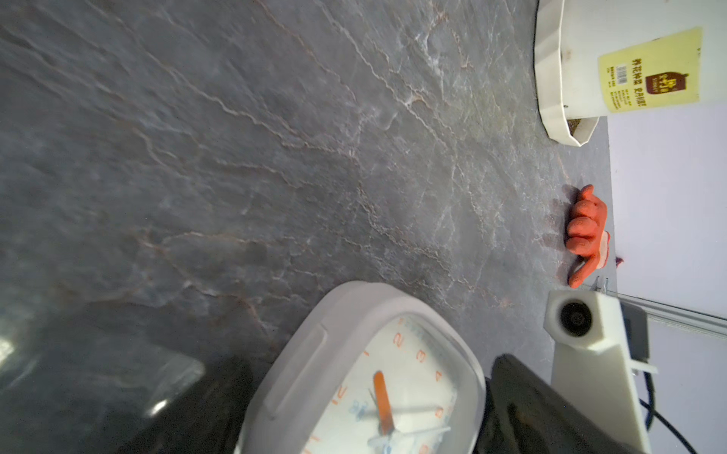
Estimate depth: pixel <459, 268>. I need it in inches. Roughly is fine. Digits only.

7

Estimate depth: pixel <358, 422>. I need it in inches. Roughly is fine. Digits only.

4

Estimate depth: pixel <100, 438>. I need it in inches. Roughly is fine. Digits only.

3

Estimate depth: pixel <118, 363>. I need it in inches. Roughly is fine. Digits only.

3

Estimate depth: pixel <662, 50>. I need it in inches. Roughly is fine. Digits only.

7

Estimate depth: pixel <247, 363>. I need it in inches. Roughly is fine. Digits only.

4

